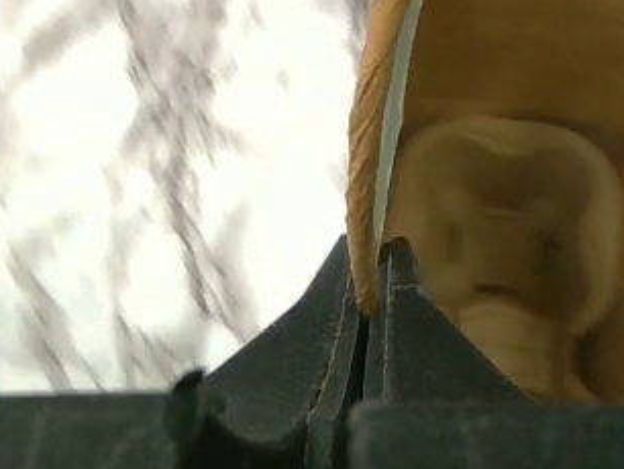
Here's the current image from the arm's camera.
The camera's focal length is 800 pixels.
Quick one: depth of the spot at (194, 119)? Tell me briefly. Along the camera's viewing axis, the spot at (194, 119) is 21.0 inches out.
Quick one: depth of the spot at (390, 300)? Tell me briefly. Along the camera's viewing axis, the spot at (390, 300) is 4.3 inches out.
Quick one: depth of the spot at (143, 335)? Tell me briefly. Along the camera's viewing axis, the spot at (143, 335) is 19.4 inches out.
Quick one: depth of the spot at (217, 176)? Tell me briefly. Along the camera's viewing axis, the spot at (217, 176) is 20.4 inches out.
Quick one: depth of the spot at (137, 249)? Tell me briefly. Along the camera's viewing axis, the spot at (137, 249) is 20.1 inches out.
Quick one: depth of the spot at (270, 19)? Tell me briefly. Along the camera's viewing axis, the spot at (270, 19) is 21.6 inches out.
